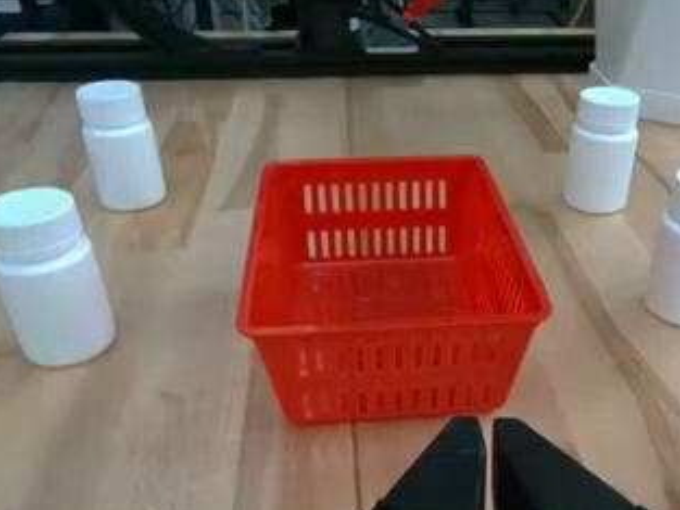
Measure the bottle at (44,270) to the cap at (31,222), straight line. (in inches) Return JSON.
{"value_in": 0.8}
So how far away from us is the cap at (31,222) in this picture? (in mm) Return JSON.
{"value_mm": 277}
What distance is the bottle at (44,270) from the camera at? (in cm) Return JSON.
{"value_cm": 28.6}
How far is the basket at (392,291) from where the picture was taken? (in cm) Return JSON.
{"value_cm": 36.5}
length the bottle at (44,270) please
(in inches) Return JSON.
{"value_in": 3.0}
